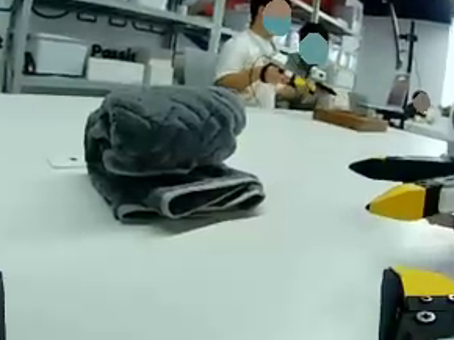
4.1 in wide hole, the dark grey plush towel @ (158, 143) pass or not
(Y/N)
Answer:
N
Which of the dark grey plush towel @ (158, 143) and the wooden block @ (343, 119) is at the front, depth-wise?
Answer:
the dark grey plush towel
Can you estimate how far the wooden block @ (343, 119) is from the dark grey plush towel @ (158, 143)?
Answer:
about 122 cm
